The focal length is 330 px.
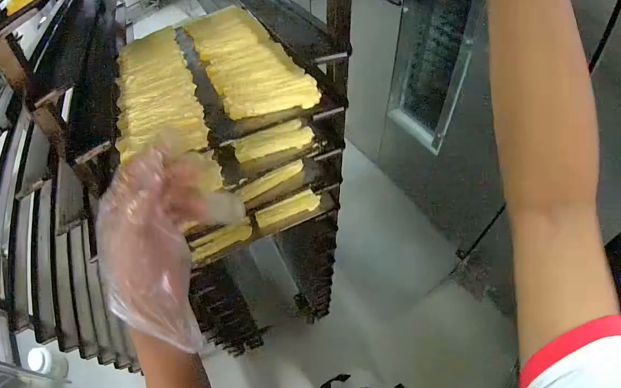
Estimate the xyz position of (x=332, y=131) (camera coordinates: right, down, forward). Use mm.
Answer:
(35, -104, 542)

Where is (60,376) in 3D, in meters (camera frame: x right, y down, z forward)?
(-1.231, 0.831, 1.090)

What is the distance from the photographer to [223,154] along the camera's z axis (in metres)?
0.527

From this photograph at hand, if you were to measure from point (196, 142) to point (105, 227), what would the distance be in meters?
0.226

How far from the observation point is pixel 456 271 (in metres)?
1.565

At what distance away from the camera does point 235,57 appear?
1.768ft

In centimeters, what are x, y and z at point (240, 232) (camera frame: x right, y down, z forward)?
(-14.0, 7.4, 65.2)

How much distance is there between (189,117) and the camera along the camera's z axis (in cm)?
44.7

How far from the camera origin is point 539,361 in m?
0.158

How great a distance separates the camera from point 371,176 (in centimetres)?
196.7

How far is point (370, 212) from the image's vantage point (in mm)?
1869

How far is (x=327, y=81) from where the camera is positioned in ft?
1.577

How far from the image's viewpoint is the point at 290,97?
0.459m
